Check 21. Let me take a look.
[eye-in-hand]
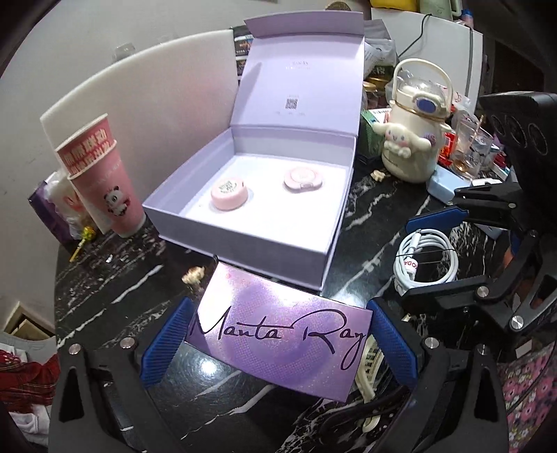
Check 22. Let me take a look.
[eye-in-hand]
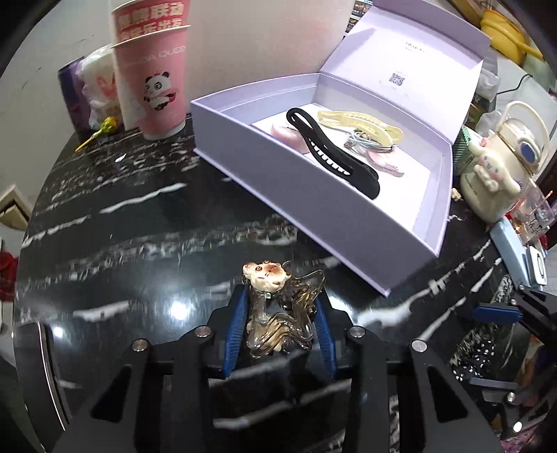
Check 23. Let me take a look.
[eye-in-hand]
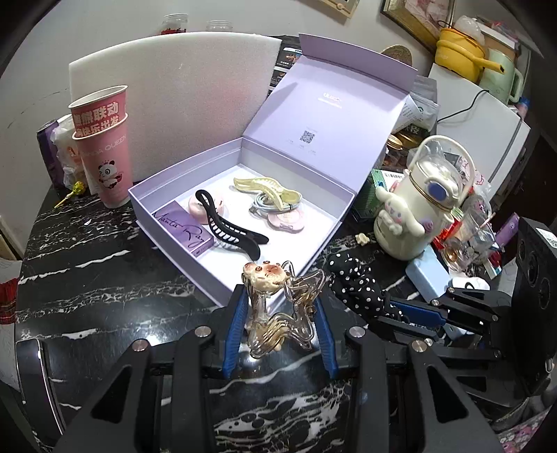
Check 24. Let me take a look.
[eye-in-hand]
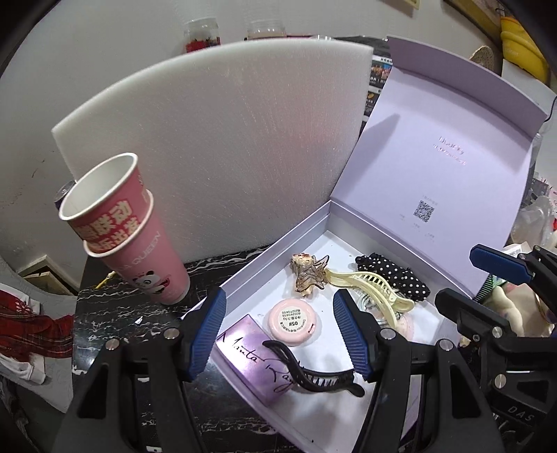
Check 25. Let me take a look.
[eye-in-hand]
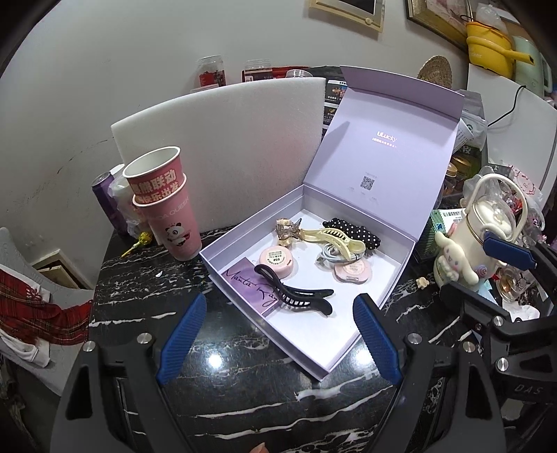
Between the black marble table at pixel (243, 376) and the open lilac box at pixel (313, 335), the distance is 10.2 centimetres.
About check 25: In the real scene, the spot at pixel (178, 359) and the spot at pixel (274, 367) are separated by 18.6 centimetres, point to point.
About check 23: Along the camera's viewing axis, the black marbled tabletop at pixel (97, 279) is 19.0 centimetres out.
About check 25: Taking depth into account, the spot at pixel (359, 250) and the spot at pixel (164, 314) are 30.6 centimetres apart.
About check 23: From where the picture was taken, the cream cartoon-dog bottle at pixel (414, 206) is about 23.4 centimetres away.
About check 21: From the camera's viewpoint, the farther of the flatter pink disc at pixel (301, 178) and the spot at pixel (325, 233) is the flatter pink disc at pixel (301, 178).
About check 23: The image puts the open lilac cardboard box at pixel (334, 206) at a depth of 32.4 centimetres.
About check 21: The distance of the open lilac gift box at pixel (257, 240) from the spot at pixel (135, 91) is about 29.1 centimetres.
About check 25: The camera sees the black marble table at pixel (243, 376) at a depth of 21.3 centimetres.
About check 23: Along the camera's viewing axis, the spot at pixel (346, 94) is 29.1 centimetres out.
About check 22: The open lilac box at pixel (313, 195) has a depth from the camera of 13.2 centimetres.
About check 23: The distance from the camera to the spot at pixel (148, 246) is 23.9 centimetres.
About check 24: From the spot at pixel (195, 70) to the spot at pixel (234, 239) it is 20.5 centimetres.
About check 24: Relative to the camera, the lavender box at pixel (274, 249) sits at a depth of 23.3 centimetres.
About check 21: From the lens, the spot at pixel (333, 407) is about 12.7 centimetres away.
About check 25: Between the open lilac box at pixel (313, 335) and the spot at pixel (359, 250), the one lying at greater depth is the spot at pixel (359, 250).
